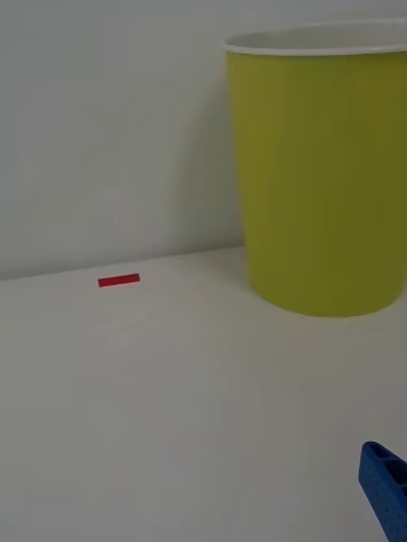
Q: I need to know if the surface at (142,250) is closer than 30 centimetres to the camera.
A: no
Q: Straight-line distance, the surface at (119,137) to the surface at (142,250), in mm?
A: 135 millimetres
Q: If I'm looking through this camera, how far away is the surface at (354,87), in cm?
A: 38.5 centimetres
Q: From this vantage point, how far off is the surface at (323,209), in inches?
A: 17.5 inches
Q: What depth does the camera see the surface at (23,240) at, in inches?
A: 23.3 inches
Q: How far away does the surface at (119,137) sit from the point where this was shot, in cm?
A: 56.3 centimetres
